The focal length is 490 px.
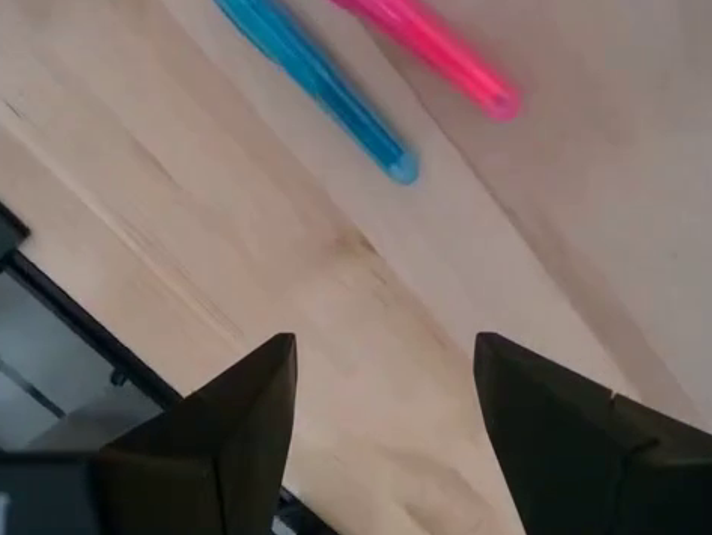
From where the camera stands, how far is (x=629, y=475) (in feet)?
0.190

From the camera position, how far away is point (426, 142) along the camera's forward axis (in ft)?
0.518

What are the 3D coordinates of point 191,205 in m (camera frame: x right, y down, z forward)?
(-0.066, -0.025, 0.194)

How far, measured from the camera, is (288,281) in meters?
0.202

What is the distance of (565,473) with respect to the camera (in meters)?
0.071

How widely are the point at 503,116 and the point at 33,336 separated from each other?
268 millimetres

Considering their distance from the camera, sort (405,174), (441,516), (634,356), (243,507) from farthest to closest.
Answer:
(441,516), (634,356), (405,174), (243,507)

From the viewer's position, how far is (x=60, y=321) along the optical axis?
0.254 meters

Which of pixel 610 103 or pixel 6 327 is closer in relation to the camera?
pixel 610 103

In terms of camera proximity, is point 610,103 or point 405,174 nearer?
point 610,103

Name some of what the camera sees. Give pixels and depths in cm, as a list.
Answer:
- blue marker [315, 83]: 15.0 cm
- pink marker [438, 53]: 13.8 cm

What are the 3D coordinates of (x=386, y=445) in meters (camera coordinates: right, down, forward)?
(0.015, 0.088, 0.242)

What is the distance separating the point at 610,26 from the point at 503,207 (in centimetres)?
5.8

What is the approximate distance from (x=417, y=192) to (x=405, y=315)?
0.054m

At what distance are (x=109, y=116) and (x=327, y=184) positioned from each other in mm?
88

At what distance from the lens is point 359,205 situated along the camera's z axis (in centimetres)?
17.6

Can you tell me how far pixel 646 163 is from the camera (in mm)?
146

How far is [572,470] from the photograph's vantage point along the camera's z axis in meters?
0.070
